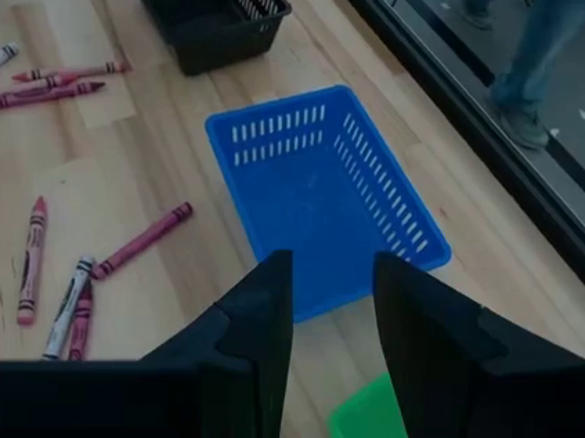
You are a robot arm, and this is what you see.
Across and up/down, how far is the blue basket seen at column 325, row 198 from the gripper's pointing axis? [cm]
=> 1.3 centimetres to the right / 7.2 centimetres down
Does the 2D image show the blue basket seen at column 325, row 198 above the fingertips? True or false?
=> True
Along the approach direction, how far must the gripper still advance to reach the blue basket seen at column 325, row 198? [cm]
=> 23.2 centimetres
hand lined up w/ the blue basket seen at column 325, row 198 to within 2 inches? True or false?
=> False
